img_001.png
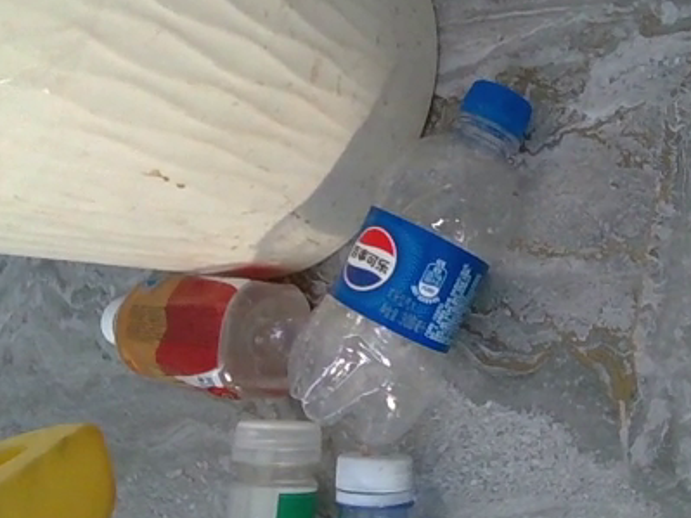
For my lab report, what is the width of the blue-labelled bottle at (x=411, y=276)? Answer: 5.3 cm
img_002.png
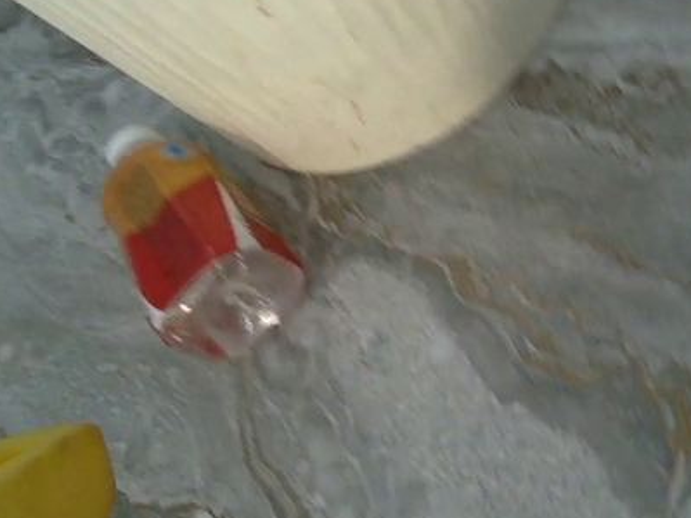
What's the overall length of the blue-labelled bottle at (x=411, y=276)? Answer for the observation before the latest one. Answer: 15.2 cm
